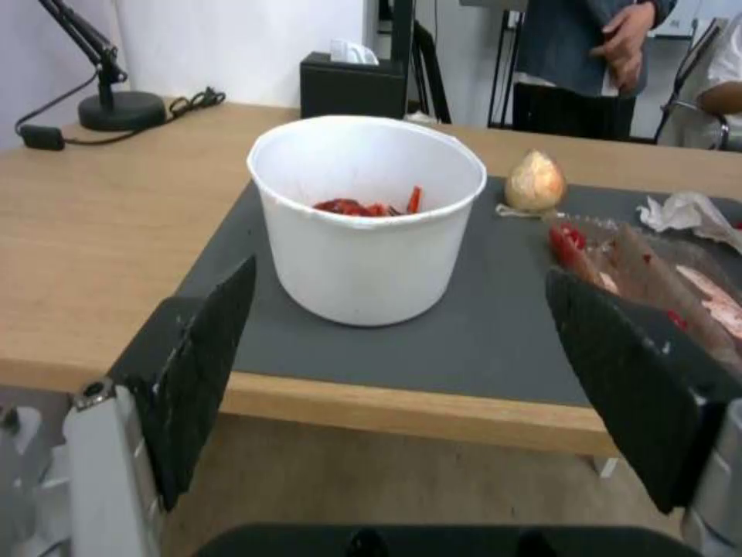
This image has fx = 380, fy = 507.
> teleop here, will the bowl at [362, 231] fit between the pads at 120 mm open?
Nope
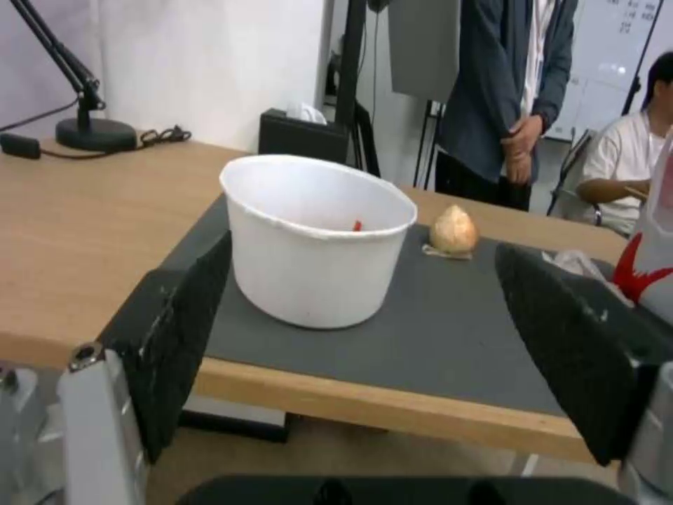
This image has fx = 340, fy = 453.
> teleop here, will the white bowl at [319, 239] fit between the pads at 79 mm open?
Nope
